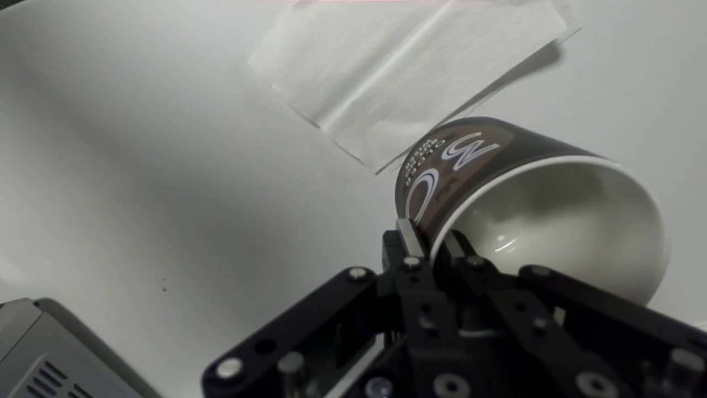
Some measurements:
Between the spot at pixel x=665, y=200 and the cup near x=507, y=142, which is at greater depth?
The spot at pixel x=665, y=200.

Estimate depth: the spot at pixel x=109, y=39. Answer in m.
0.316 metres.

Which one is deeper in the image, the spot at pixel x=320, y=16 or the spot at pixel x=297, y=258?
The spot at pixel x=297, y=258.

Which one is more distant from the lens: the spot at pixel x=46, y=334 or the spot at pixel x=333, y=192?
The spot at pixel x=46, y=334.

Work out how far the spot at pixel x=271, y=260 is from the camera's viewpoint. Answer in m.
0.451 metres.

